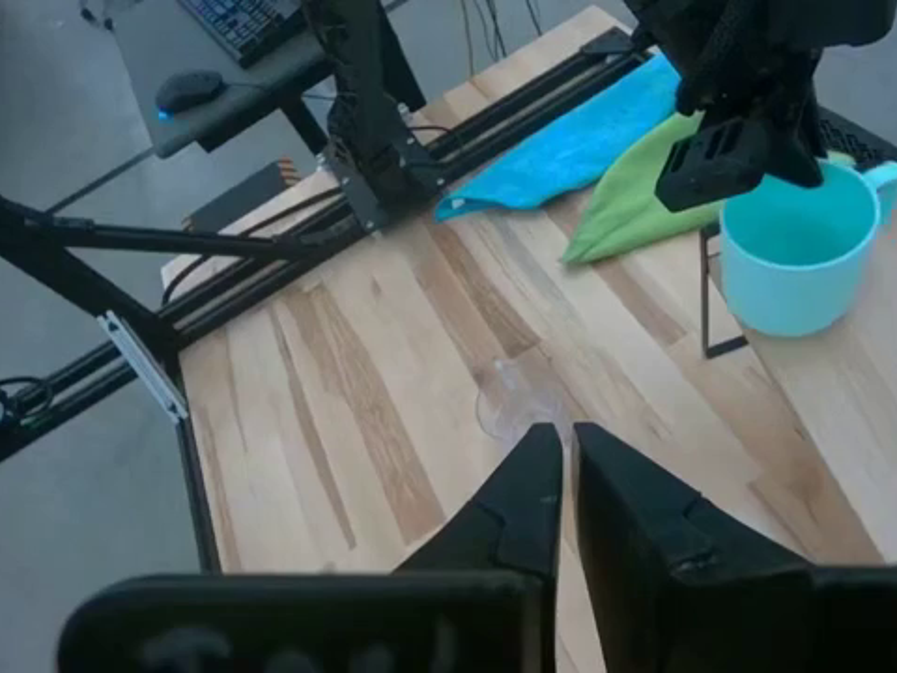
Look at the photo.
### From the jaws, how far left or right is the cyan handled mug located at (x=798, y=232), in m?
Best guess: 0.184 metres to the right.

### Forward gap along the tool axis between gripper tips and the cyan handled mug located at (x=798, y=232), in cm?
Around 30.7 centimetres forward.

